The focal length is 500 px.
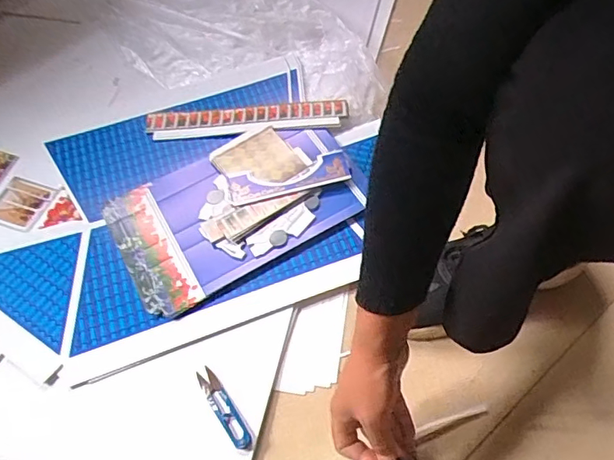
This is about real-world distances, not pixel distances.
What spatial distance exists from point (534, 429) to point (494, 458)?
0.183 feet

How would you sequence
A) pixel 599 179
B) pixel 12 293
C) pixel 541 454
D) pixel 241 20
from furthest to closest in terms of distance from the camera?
pixel 241 20 → pixel 12 293 → pixel 541 454 → pixel 599 179

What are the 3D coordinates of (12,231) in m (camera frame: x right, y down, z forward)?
(-0.399, 0.002, 0.709)

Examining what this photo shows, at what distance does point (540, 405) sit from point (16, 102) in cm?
86.3

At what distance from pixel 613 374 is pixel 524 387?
0.106m

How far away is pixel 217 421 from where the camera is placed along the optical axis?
0.554 m

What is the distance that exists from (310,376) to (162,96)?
0.515 m

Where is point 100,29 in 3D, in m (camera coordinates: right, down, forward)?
(-0.362, -0.353, 0.906)

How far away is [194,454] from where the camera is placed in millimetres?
543

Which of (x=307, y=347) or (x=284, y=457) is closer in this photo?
(x=284, y=457)

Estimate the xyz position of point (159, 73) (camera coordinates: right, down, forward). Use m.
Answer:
(-0.238, -0.254, 0.826)

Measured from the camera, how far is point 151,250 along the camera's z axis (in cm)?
66.4

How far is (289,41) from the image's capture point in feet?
2.748

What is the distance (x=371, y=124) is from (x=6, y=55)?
0.644 meters

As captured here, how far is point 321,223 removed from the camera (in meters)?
0.659

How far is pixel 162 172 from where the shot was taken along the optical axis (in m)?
0.737

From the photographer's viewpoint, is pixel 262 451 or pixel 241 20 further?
pixel 241 20

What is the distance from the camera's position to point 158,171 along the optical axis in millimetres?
739

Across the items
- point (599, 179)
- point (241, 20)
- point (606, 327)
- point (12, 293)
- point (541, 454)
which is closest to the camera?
point (599, 179)

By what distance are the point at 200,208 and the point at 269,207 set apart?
0.101 m

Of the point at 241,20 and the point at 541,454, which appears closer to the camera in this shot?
the point at 541,454

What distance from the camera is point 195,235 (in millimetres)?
670

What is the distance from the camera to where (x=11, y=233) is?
2.318 feet
